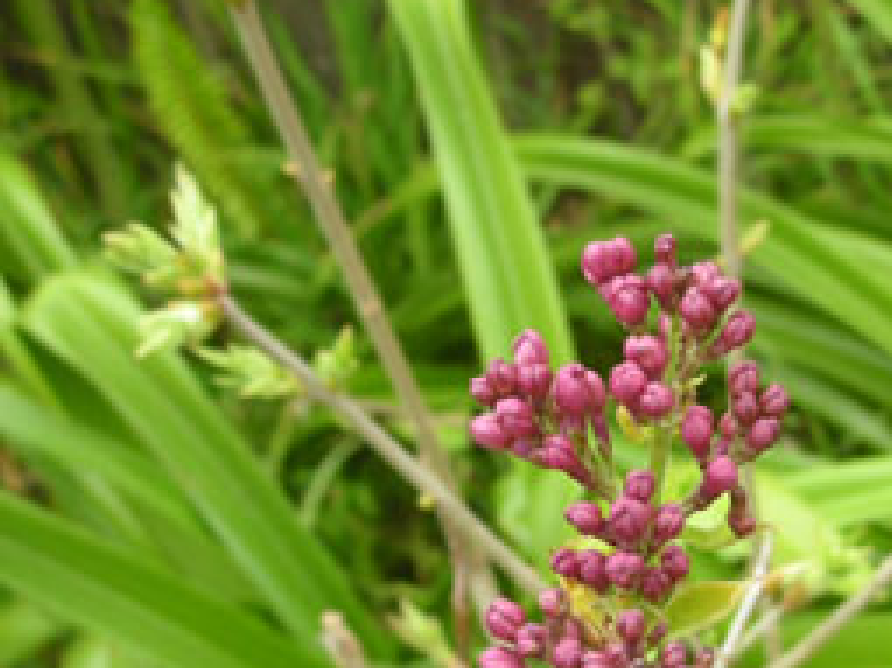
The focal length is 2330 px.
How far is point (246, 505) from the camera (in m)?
0.719
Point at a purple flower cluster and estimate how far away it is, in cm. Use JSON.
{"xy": [631, 515], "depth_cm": 34.7}
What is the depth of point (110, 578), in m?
0.664
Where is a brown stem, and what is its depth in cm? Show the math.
Pixel: (383, 445)
Opposite edges: (222, 299), (540, 585)
Span in the image = √((540 − 222)² + (585 − 299)²) = 428 px
Physical span ≈ 9.0 cm
Depth = focal length × physical span / span in the image = 2330 × 9.0 / 428 = 49.0 cm
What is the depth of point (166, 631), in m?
0.665
